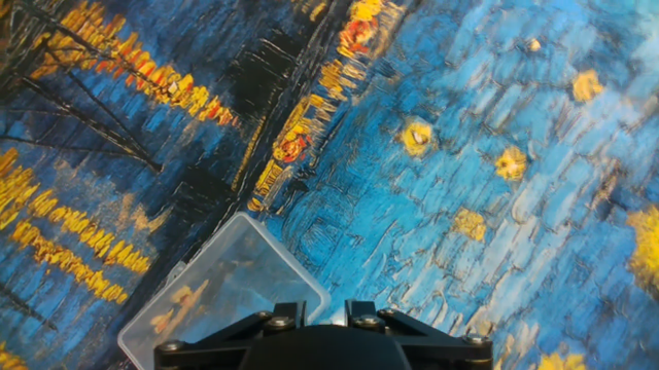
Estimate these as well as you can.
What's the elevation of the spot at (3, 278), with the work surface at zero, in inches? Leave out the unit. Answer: 0.0
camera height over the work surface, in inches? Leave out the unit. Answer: 13.6
